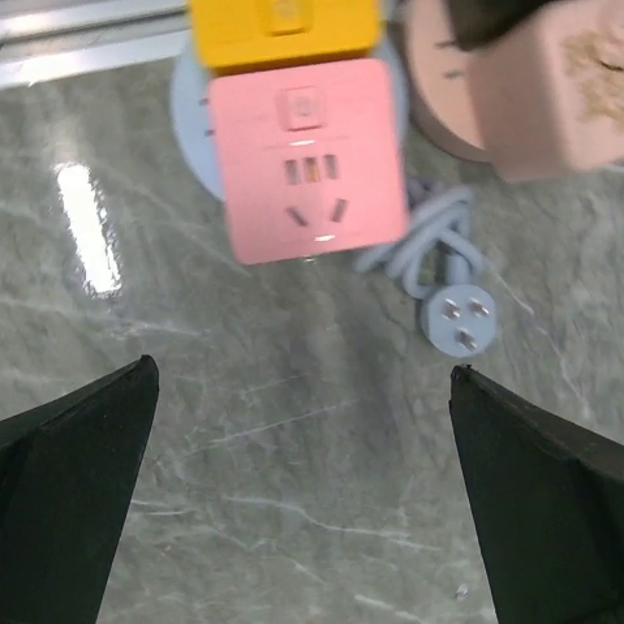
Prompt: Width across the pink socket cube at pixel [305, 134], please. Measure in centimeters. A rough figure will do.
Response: 6 cm or so.

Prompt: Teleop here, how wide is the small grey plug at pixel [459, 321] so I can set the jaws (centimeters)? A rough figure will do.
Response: Approximately 4 cm.

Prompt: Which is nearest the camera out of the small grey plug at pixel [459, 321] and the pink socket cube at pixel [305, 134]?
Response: The pink socket cube is nearer.

